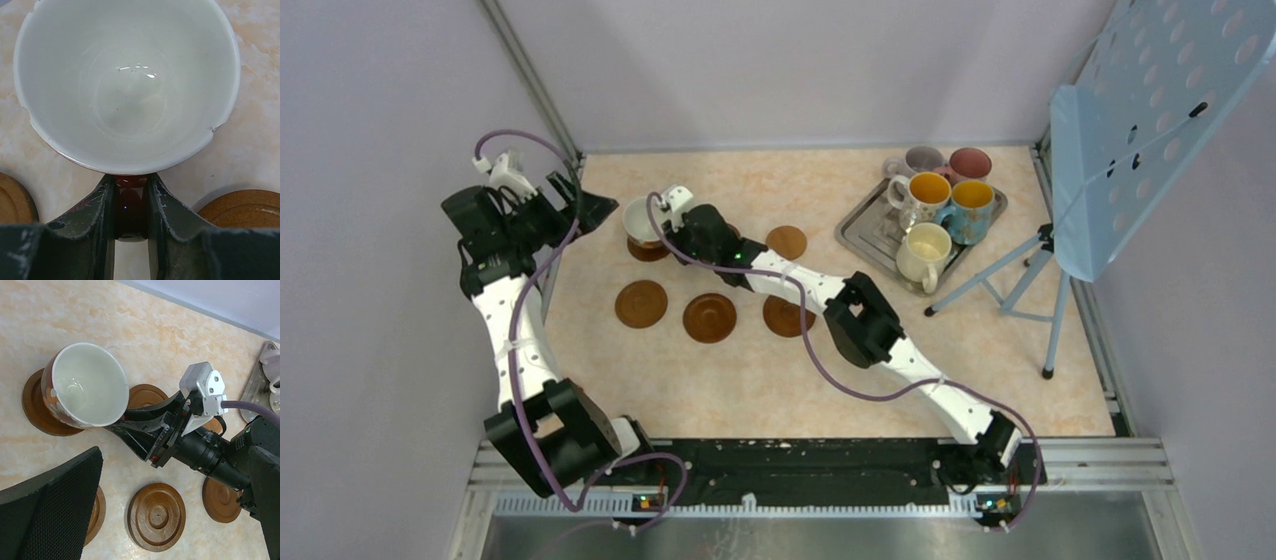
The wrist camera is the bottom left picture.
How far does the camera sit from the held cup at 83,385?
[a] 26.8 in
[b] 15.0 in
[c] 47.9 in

b

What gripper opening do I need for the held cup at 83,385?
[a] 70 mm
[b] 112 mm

b

